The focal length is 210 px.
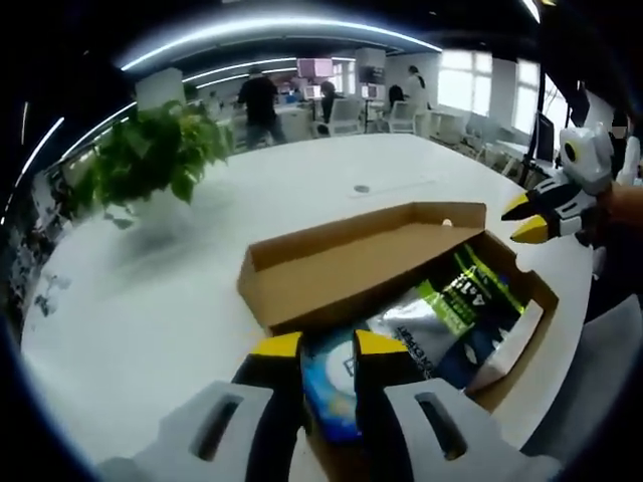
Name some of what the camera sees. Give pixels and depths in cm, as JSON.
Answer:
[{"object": "white counter", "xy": [151, 301], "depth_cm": 25.8}, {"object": "blue pack", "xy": [332, 387], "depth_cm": 15.7}]

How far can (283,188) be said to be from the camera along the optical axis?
0.536m

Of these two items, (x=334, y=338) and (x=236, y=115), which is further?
(x=236, y=115)

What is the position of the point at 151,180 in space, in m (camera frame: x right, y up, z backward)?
(-0.318, 0.106, -0.269)

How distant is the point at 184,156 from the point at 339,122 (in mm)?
2431

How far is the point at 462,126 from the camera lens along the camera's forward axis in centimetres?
353.4

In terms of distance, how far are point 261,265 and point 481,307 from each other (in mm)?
286

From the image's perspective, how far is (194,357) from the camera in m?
0.199

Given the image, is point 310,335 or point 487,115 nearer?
point 310,335

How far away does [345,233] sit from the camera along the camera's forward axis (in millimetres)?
330

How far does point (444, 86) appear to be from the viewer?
3549 mm

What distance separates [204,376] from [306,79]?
139.39 inches

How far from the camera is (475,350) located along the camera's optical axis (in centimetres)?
15.1

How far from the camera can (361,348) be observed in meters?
0.081

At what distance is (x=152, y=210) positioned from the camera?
325mm

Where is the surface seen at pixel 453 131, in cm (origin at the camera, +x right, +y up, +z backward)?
(281.3, 245.3, -375.1)

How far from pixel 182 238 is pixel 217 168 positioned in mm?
459

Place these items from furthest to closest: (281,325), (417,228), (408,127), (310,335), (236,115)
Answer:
(408,127), (236,115), (417,228), (310,335), (281,325)
